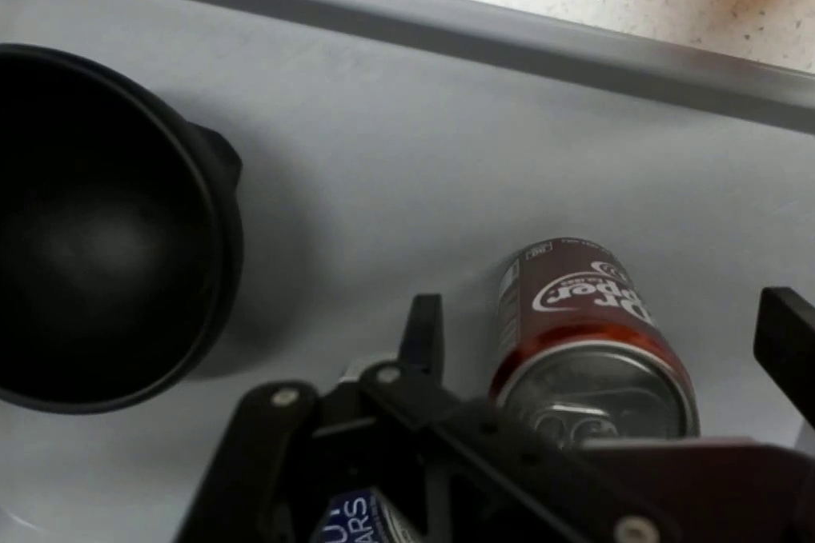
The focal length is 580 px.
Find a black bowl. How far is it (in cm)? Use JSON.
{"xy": [97, 236], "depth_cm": 23.5}
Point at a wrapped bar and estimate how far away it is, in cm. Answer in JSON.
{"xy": [356, 518], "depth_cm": 26.1}
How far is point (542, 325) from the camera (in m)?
0.157
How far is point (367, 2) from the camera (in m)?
0.212
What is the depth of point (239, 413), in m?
0.101
